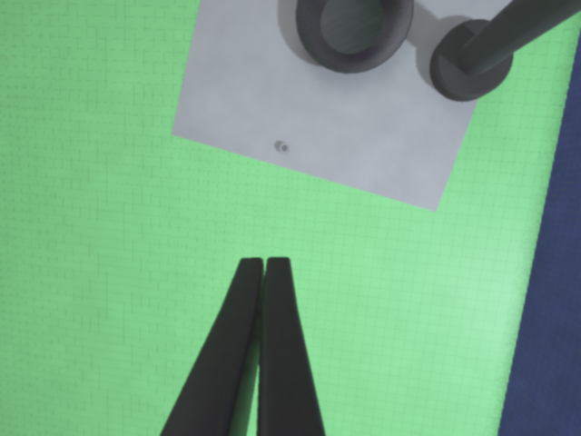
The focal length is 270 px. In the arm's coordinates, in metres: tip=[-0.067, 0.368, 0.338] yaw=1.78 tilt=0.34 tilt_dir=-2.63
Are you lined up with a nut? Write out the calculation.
Nut: at (281, 146)
Spot straight below the gripper: (303, 212)
Error right in the picture ≈ -0.029 m
Error up in the picture ≈ 0.092 m
Picture right, in the arm's axes = (cos(yaw), sin(yaw)) = (cos(1.78), sin(1.78)) = (-0.208, 0.978)
Picture up, in the arm's axes = (-sin(yaw), cos(yaw)) = (-0.978, -0.208)
Move = error right × picture right + error up × picture up = -0.029 × (-0.208, 0.978) + 0.092 × (-0.978, -0.208) = (-0.084, -0.047) m
Goal = tip + move = (-0.067, 0.368) + (-0.084, -0.047) = (-0.151, 0.321) m
Length of the move = √((-0.084)² + (-0.047)²) = 0.096 m
Lined up (within 0.02 m)? 0.096 ≥ 0.02, so no
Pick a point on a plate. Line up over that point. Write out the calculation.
Plate: at (352, 32)
Spot straight below the gripper: (303, 212)
Error right in the picture ≈ 0.068 m
Error up in the picture ≈ 0.234 m
Picture right, in the arm's axes = (cos(yaw), sin(yaw)) = (cos(1.78), sin(1.78)) = (-0.208, 0.978)
Picture up, in the arm's axes = (-sin(yaw), cos(yaw)) = (-0.978, -0.208)
Move = error right × picture right + error up × picture up = 0.068 × (-0.208, 0.978) + 0.234 × (-0.978, -0.208) = (-0.243, 0.018) m
Goal = tip + move = (-0.067, 0.368) + (-0.243, 0.018) = (-0.310, 0.386) m
Length of the move = √((-0.243)² + 0.018²) = 0.244 m
Lined up before moving (within 0.02 m)? 0.244 ≥ 0.02, so no
